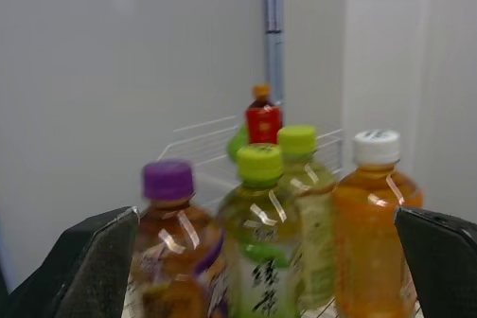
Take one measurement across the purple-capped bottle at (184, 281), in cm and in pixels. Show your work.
True size ≈ 5.4 cm
Edge pixels: (134, 284), (225, 279)
Size in pixels = √((225 − 134)² + (284 − 279)²) = 91 px
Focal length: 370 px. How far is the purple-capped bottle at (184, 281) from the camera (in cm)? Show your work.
Distance = focal length × true size ÷ size in pixels = 370 × 5.4 ÷ 91 = 22.0 cm
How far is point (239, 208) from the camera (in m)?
0.247
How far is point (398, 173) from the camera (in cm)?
26.7
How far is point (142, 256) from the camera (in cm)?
20.6
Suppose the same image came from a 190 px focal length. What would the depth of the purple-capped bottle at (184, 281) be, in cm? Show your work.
Distance = focal length × true size ÷ size in pixels = 190 × 5.4 ÷ 91 = 11.3 cm
